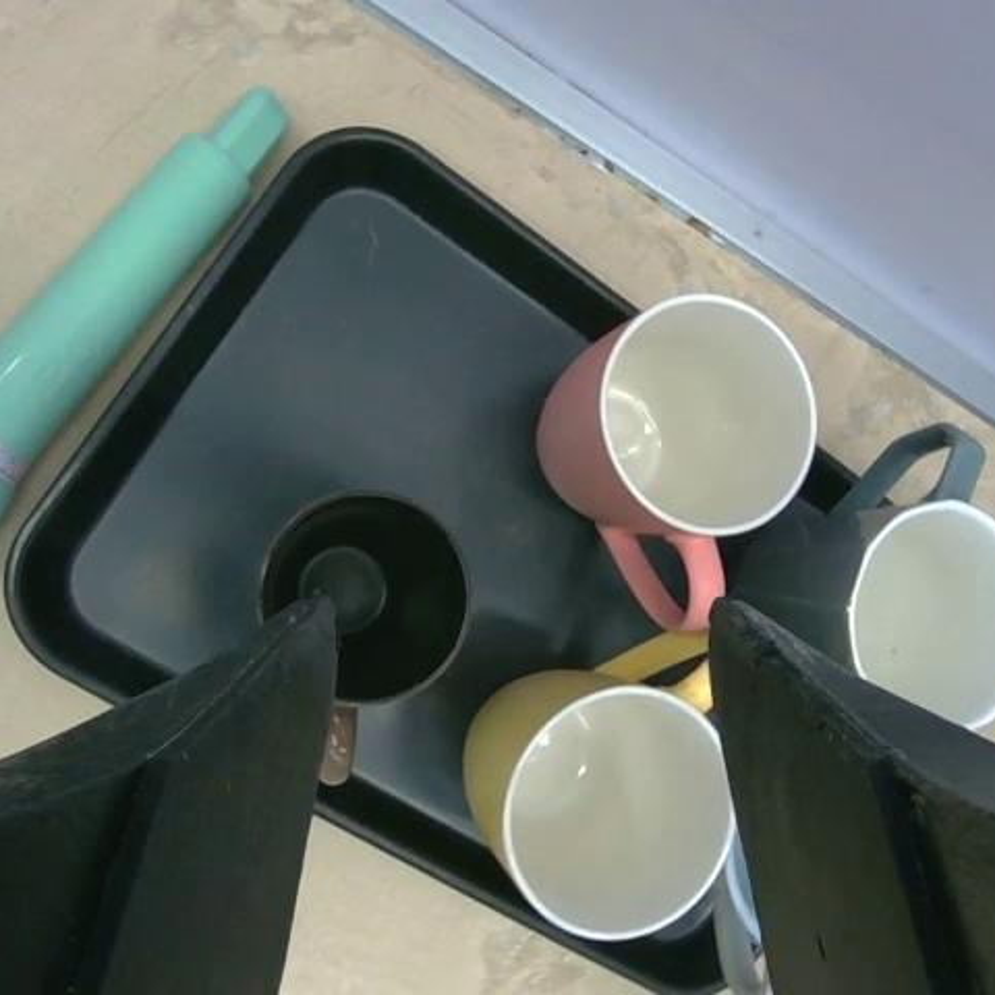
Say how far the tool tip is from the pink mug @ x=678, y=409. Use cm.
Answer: 25.0 cm
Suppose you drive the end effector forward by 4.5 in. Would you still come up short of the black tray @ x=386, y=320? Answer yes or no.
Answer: yes
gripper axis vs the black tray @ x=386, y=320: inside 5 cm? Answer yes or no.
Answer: no
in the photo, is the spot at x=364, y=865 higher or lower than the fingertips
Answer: lower
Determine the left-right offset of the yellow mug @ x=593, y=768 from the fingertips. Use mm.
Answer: right 29 mm
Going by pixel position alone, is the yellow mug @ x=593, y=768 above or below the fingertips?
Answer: below
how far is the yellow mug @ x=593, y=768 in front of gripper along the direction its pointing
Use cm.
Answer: 9.2 cm
